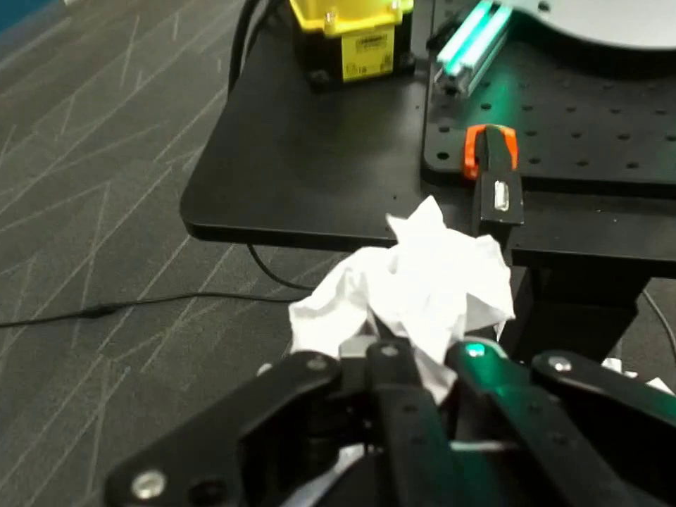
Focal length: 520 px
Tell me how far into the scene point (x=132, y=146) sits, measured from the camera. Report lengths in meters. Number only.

1.591

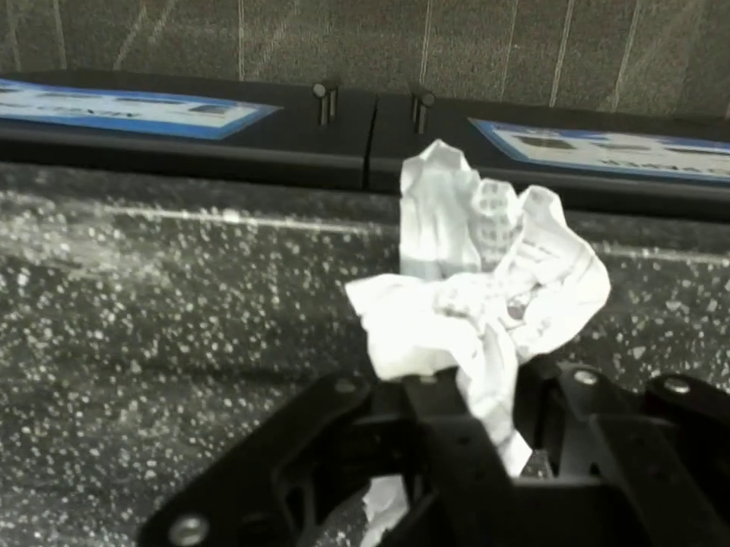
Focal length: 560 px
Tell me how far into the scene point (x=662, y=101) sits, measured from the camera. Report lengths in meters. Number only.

0.938

